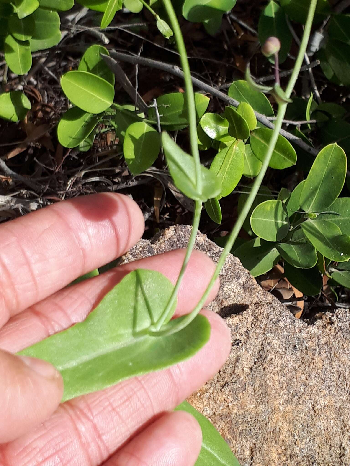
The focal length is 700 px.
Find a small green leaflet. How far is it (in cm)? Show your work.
Pixel: (120, 337)
Edge pixels: (21, 354), (200, 315)
Size in the image = sqrt((200 - 21)^2 + (354 - 315)^2) = 183 px
Physical size ≈ 4.8 cm
Depth = focal length * physical size / size in the image = 700 * 4.8 / 183 = 18.4 cm
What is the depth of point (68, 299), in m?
0.20
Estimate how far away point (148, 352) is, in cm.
18.4
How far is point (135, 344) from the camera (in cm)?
18.7
